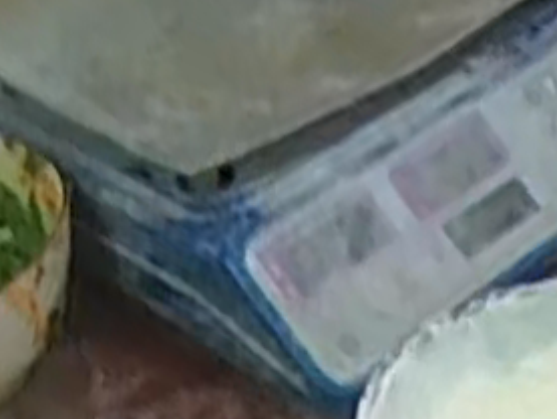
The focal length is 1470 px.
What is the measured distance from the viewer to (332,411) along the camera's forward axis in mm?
624

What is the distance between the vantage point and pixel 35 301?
629 mm

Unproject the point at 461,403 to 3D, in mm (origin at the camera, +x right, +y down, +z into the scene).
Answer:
(72, 77, 575)

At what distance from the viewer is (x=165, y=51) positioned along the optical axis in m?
0.705

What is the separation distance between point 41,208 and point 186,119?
0.271ft

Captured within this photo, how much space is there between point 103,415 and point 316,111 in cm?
16.6

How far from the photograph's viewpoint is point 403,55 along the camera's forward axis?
715 millimetres

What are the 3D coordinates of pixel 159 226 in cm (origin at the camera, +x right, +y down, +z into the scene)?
(-5.3, 0.8, 66.0)

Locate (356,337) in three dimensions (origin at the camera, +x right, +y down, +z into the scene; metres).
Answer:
(0.034, 0.055, 0.629)

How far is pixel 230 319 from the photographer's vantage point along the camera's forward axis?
640mm

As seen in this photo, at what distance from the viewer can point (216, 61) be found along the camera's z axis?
69.7 cm

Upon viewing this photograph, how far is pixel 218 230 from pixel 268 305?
0.134 ft

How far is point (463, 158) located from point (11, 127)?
0.211m

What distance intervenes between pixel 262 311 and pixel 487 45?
0.621ft

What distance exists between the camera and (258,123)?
2.142ft

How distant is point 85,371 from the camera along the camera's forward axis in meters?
0.683

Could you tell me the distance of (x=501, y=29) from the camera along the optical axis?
2.381ft

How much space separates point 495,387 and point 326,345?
0.257ft
